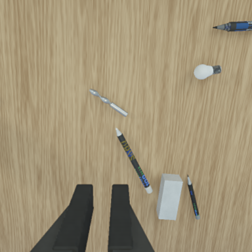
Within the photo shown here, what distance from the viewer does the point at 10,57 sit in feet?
1.125

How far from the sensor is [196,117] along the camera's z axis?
0.378 metres

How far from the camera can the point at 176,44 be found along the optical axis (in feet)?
1.133

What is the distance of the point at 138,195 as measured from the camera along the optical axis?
1.361 ft

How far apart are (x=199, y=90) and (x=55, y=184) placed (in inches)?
12.35

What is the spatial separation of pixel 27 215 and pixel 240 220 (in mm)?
429

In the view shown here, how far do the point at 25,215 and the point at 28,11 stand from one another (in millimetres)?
368

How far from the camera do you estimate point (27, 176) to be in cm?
39.8

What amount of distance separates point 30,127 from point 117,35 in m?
0.216

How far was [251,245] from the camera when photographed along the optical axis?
1.486ft

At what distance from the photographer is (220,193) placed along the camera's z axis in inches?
16.46

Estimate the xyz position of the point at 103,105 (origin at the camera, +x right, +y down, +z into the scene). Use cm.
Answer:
(-3.8, -3.6, 36.7)

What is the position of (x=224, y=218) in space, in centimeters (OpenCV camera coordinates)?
(20.0, 18.8, 43.4)

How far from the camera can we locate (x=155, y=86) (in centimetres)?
36.2

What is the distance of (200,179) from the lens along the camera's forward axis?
409mm

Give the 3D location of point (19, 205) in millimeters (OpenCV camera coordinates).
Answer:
(-208, 155, 413)
